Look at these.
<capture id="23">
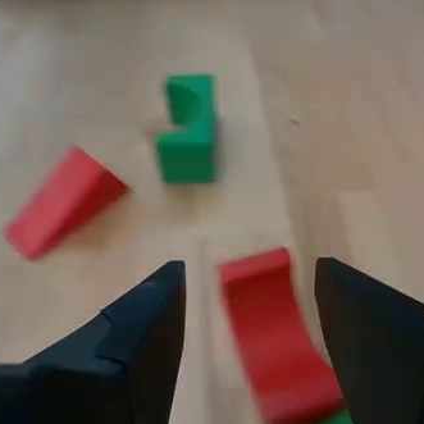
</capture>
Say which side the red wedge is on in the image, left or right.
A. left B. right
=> A
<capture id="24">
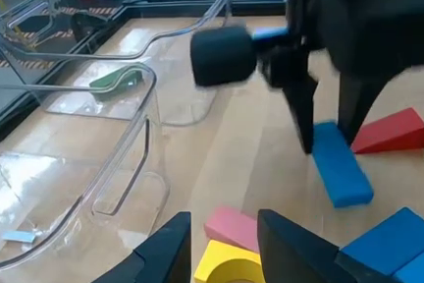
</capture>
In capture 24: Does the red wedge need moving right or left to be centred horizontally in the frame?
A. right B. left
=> B
